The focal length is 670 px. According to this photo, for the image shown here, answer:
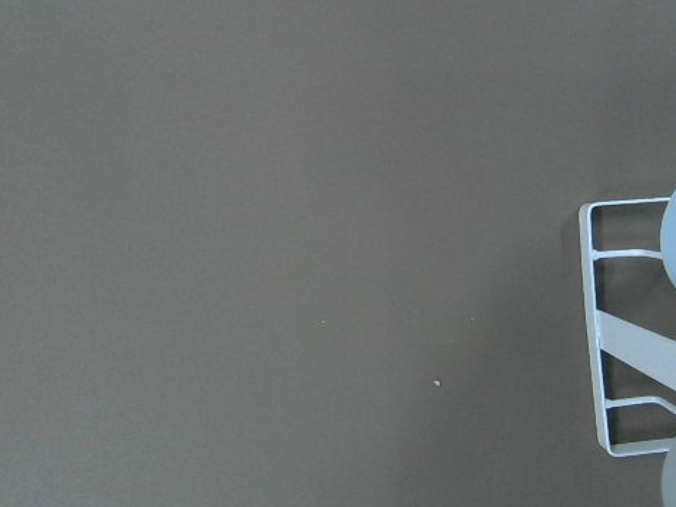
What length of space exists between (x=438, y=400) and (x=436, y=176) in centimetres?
13.1

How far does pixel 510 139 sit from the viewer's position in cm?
38.4

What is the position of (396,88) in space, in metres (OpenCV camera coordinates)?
(0.034, -0.096, 0.384)

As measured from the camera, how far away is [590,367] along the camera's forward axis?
0.391 metres

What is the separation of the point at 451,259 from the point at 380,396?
0.090m

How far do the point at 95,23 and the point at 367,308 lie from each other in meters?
0.228

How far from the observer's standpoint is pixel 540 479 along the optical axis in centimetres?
39.3

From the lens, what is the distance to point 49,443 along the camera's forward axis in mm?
397

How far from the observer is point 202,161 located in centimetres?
38.8

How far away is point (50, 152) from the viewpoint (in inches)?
15.37

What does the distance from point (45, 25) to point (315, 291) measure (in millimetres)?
219

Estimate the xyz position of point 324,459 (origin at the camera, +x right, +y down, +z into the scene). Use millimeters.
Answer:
(-8, 120, 394)

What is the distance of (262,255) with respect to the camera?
1.277 feet

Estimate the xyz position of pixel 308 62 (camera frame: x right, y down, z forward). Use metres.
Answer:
(-0.017, -0.111, 0.385)

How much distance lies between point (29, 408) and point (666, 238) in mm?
357

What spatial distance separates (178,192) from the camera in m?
0.389

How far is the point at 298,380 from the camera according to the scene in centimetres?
39.2

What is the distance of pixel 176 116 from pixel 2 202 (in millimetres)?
112
